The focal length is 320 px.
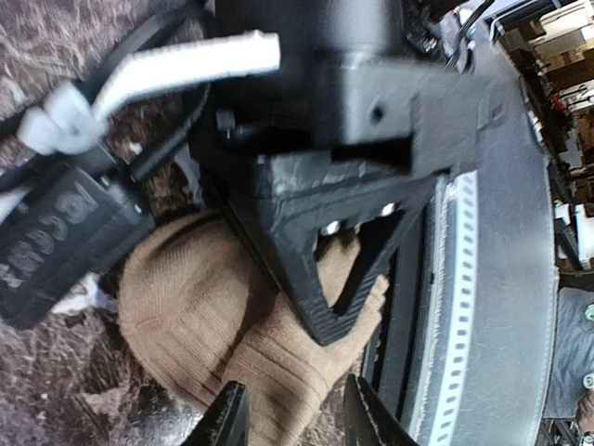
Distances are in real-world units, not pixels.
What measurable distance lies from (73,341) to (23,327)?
4.0 centimetres

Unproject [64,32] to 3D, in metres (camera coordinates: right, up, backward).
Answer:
(-0.099, 0.085, -0.098)

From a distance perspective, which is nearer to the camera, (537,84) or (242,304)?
(242,304)

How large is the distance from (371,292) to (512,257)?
0.277 m

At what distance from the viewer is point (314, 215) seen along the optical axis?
0.079m

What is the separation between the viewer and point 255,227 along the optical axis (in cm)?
8.0

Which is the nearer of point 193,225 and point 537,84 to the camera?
point 193,225

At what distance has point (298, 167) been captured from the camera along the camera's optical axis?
0.071m

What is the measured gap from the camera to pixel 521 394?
30.1 centimetres

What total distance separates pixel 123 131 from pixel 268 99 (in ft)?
0.248

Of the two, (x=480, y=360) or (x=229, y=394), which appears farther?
(x=480, y=360)

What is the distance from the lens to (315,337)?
0.118 metres

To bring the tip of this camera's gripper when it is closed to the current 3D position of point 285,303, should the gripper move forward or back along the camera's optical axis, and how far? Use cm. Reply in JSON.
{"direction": "forward", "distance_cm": 2.4}

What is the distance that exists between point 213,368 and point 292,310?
40 mm

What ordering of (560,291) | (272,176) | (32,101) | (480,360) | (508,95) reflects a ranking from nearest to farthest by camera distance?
1. (272,176)
2. (32,101)
3. (480,360)
4. (508,95)
5. (560,291)

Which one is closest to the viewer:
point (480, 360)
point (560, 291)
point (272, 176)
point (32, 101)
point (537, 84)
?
point (272, 176)

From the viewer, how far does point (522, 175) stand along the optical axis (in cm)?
37.2

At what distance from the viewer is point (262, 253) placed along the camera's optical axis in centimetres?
9.4

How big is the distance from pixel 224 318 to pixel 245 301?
0.037ft

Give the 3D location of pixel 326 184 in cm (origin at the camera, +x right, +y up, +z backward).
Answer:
(0.9, 1.0, -7.6)

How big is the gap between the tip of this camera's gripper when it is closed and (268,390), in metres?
0.023

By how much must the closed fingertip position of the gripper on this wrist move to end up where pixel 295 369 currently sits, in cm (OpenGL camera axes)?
(0.0, -0.1, -2.0)

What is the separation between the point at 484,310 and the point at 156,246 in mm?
268

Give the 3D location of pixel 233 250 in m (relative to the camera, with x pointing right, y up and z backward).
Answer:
(-0.022, -0.011, -0.128)

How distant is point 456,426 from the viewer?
0.204 m

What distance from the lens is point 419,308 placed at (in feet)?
0.631

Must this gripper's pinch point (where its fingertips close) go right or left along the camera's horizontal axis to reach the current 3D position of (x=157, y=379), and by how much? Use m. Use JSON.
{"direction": "left", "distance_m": 0.052}
